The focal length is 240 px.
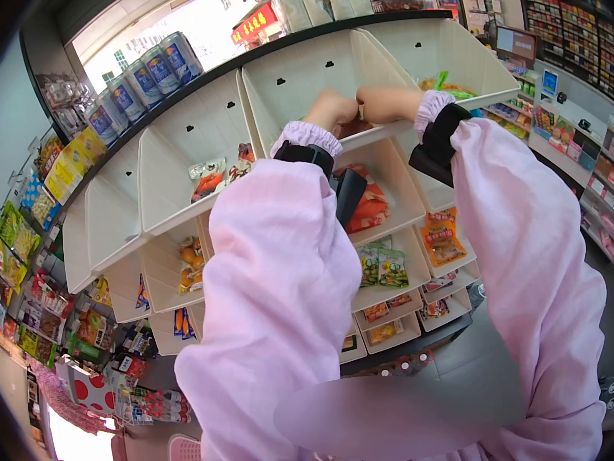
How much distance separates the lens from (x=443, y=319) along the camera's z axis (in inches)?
32.26

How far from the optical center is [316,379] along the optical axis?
13.4 centimetres

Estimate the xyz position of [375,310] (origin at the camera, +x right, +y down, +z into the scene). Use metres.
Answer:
(0.227, 0.269, 0.734)

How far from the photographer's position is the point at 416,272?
21.60 inches

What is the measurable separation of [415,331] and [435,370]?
549 millimetres

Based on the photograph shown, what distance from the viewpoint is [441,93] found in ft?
0.56

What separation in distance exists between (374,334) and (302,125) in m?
0.89

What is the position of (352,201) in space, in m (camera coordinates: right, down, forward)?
(0.046, -0.029, 0.237)

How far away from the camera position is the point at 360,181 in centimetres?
24.0

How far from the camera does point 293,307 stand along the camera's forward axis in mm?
133

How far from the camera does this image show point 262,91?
0.42 m

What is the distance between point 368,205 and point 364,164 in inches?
6.77

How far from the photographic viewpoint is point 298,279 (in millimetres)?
131

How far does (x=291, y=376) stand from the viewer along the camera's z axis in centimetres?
13.5

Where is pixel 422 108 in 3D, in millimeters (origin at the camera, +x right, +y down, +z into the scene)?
(103, -110, 174)
